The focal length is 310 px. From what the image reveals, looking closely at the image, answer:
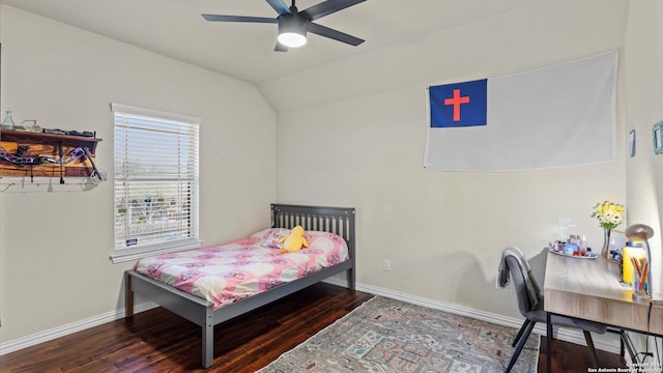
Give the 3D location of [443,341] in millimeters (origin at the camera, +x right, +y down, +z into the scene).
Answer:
(932, 1285, 2598)

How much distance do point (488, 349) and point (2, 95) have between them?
427cm

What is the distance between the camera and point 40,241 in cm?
259

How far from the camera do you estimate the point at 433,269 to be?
3.31 m

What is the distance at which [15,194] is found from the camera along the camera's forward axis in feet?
8.11

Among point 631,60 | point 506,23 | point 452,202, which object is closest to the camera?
point 631,60

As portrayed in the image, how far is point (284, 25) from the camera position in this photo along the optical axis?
202cm

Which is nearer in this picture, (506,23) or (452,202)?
(506,23)

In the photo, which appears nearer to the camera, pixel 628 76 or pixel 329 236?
pixel 628 76

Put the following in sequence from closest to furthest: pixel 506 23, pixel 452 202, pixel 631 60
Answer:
pixel 631 60 < pixel 506 23 < pixel 452 202

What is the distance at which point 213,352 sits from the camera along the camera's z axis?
2428mm

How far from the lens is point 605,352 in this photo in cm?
242

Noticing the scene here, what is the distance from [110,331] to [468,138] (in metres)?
3.77

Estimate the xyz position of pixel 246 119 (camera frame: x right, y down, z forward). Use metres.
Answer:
(-1.16, -0.91, 4.25)

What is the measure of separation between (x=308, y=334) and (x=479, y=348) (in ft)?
4.58

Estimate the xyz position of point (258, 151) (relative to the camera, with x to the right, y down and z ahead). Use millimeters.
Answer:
(-1035, -492, 4438)

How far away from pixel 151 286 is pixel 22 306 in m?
0.94

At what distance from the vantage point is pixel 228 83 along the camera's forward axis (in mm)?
4008

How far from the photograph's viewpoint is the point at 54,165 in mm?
2646

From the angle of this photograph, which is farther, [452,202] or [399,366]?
[452,202]

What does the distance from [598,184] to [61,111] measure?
4.52 meters

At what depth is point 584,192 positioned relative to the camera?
257 cm

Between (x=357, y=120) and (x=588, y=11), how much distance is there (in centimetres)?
226
